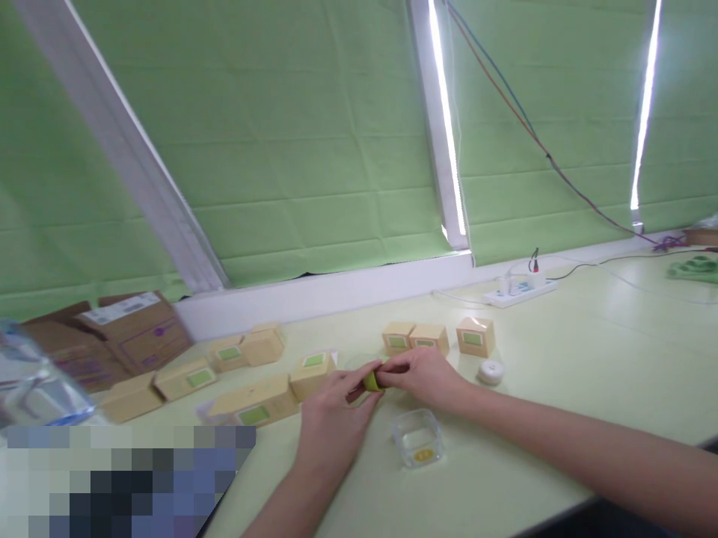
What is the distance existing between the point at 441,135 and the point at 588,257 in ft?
2.343

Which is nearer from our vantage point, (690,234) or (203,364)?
(203,364)

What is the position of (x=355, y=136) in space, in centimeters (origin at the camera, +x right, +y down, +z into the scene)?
(-0.4, -50.4, 73.0)

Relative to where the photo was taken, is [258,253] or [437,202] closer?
[437,202]

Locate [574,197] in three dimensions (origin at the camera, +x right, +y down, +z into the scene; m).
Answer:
(0.734, -0.333, 0.697)

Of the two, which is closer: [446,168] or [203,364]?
[203,364]

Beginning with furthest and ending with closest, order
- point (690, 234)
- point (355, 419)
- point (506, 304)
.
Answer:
1. point (690, 234)
2. point (506, 304)
3. point (355, 419)

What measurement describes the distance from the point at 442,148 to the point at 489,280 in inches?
22.55

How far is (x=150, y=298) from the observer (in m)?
0.713

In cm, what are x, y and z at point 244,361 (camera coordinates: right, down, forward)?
(-22.1, 24.8, 55.6)

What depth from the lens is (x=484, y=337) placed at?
0.357m

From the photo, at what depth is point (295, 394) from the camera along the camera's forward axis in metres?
0.387

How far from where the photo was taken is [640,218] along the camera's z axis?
757 millimetres

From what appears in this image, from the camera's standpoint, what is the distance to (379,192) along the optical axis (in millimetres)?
782

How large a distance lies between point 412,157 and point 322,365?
0.775 metres

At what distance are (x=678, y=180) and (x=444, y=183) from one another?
918 millimetres

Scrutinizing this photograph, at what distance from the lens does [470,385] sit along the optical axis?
255 mm

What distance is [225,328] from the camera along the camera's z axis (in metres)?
0.800

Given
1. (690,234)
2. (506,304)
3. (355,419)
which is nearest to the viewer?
(355,419)

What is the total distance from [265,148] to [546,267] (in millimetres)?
880

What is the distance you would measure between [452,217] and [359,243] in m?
0.335

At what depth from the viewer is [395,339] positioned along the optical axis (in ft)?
1.388

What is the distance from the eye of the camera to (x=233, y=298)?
81.7cm
